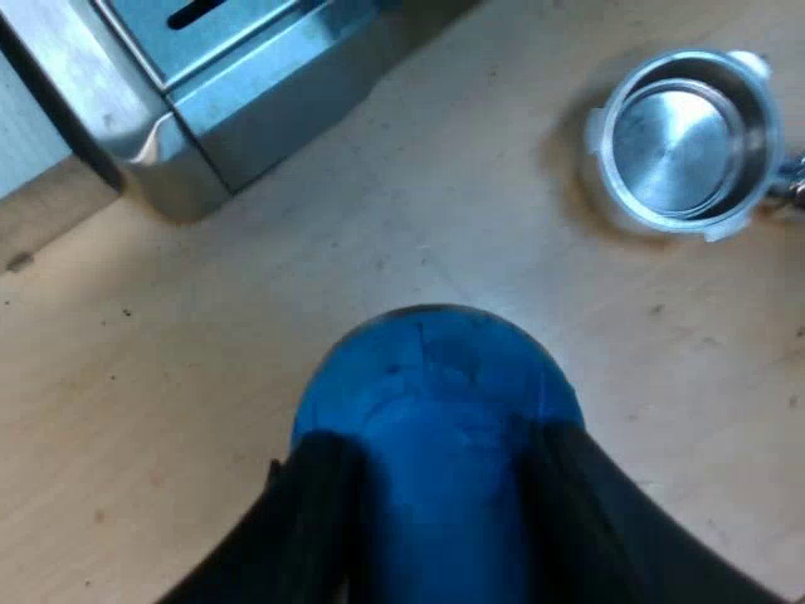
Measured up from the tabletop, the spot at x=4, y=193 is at 0.05 m.
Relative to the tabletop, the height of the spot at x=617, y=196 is 0.04 m.
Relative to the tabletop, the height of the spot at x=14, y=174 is 0.05 m.
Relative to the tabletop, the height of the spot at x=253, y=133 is 0.04 m.
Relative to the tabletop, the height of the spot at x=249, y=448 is 0.00 m.
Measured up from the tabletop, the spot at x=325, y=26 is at 0.05 m.
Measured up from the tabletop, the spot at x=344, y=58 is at 0.05 m.
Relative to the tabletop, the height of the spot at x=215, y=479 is 0.00 m.
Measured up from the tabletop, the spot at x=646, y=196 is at 0.02 m.
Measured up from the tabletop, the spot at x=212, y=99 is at 0.06 m.
